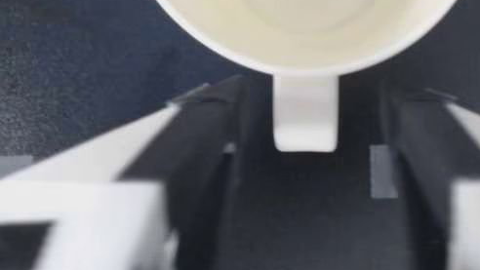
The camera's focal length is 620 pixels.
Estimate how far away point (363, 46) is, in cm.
15.3
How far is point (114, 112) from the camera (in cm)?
22.1
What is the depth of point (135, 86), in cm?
22.1
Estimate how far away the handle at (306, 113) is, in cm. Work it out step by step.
Actual size ≈ 1.6 cm
Opposite edges: (272, 113), (338, 113)
Apparent size = 338 - 272 = 66 px
Depth = focal length · actual size / apparent size = 620 · 1.6 / 66 = 15.0 cm
